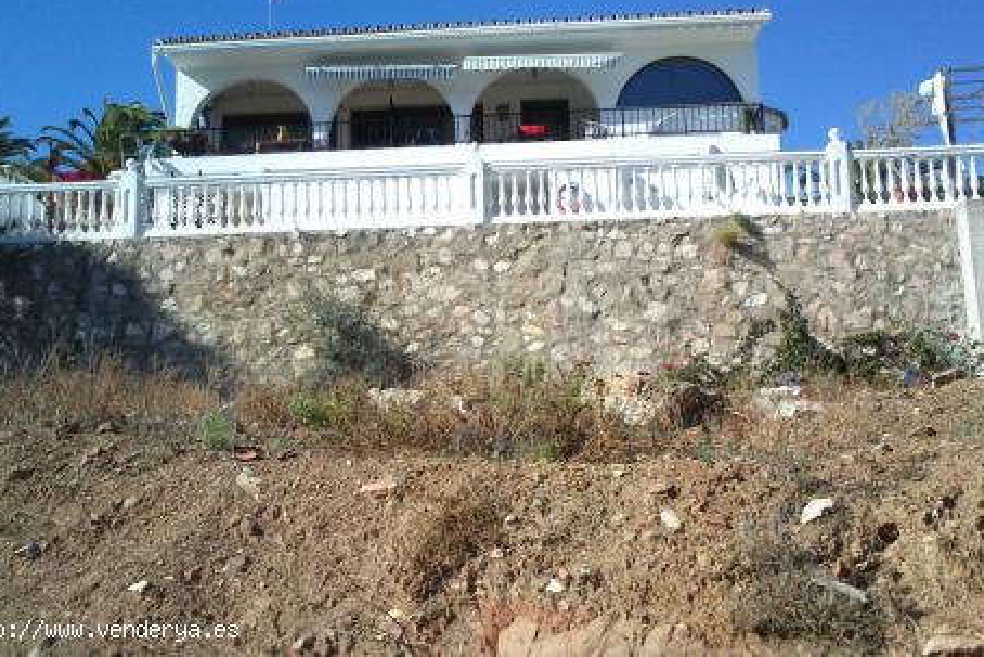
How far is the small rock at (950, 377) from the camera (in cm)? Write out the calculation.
Edge pixels: (930, 385), (964, 370)
Physical size ≈ 36.6 cm
Size in the image = √((964 − 930)² + (385 − 370)²) = 37 px
Focal length ≈ 1080 px
Distance from the camera = focal length × physical size ÷ size in the image = 1080 × 36.6 ÷ 37 = 1068.3 cm
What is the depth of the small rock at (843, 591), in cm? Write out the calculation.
Edge pixels: (813, 576), (870, 600)
Physical size ≈ 30.9 cm
Size in the image = √((870 − 813)² + (600 − 576)²) = 62 px
Distance from the camera = focal length × physical size ÷ size in the image = 1080 × 30.9 ÷ 62 = 538.3 cm
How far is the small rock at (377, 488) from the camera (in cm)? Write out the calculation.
Edge pixels: (356, 490), (397, 485)
Physical size ≈ 25.9 cm
Size in the image = √((397 − 356)² + (490 − 485)²) = 41 px
Distance from the camera = focal length × physical size ÷ size in the image = 1080 × 25.9 ÷ 41 = 682.2 cm
